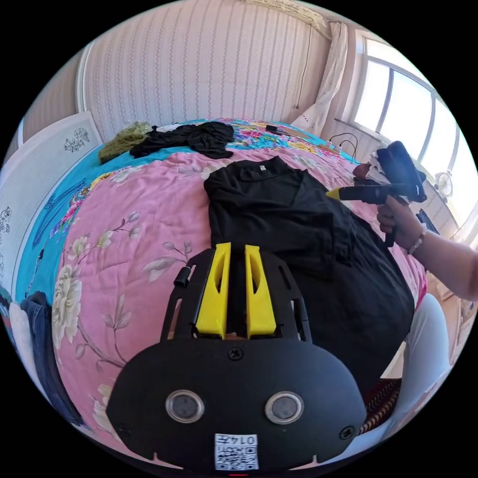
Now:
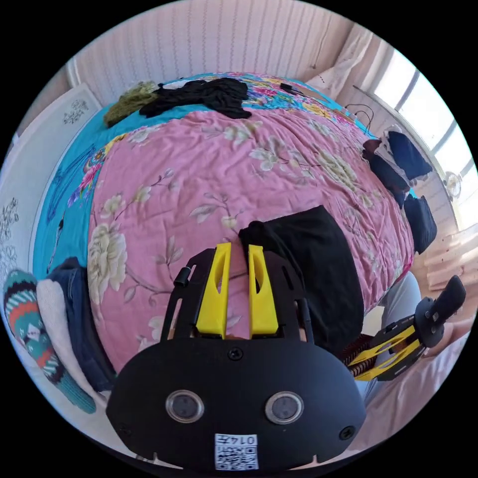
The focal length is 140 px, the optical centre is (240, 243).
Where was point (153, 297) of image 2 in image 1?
[100, 363]
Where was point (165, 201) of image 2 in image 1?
[123, 250]
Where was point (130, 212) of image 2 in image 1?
[91, 258]
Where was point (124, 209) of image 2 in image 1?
[87, 253]
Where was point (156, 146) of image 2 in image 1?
[130, 186]
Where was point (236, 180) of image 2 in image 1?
[203, 226]
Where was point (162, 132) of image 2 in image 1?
[141, 172]
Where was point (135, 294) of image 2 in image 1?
[84, 353]
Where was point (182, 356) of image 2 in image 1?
on the gripper
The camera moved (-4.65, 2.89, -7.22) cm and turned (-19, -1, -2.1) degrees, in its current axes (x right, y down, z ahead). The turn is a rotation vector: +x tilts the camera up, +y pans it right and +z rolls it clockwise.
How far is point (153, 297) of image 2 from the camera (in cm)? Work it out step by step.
In image 1: (100, 363)
Lens distortion: too large to triangulate
Depth ≈ 20.7 cm
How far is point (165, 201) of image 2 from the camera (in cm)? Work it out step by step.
In image 1: (123, 250)
Lens distortion: too large to triangulate
Depth ≈ 26.8 cm
